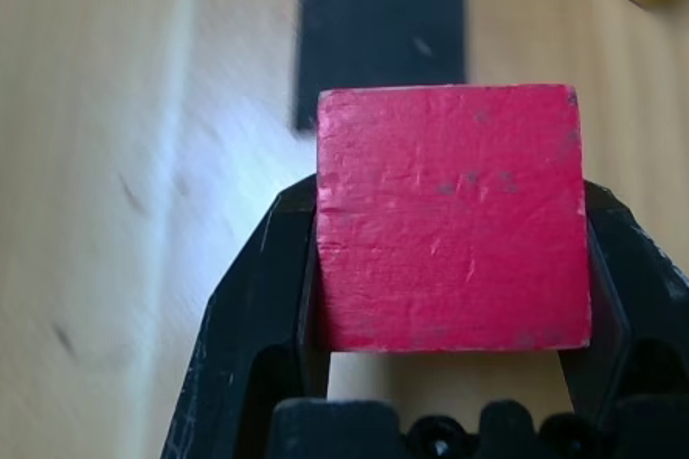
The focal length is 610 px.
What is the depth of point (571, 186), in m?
0.096
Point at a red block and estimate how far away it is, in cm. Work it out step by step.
Position in the image: (452, 244)
Endpoints: (317, 221), (583, 216)
Apparent size = √((583 - 317)² + (221 - 216)²) = 266 px
True size ≈ 4.2 cm
Depth = focal length × true size / apparent size = 610 × 4.2 / 266 = 9.6 cm
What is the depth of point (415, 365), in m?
0.148
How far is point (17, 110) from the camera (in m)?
0.177
